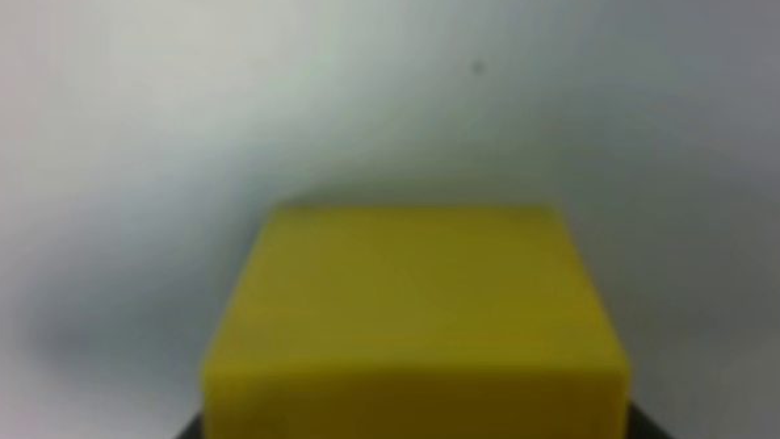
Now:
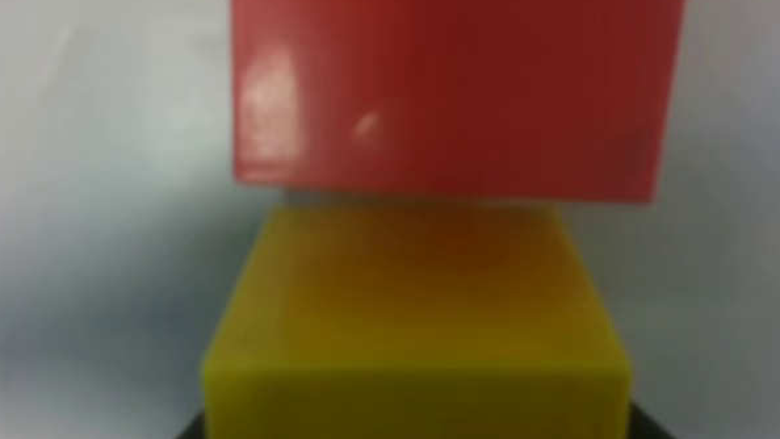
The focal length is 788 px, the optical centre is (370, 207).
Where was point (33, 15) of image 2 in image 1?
out of view
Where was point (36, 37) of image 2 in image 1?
out of view
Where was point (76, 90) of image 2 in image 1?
out of view
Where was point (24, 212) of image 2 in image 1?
out of view
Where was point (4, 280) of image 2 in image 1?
out of view
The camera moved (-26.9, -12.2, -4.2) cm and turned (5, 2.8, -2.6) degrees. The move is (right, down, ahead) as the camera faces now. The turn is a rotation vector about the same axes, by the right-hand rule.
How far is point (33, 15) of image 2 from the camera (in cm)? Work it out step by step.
Match in image 1: out of view, so can't triangulate
Depth by eye ≈ 11.6 cm
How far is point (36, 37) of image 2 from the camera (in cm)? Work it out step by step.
Match in image 1: out of view, so can't triangulate
Depth by eye ≈ 11.7 cm
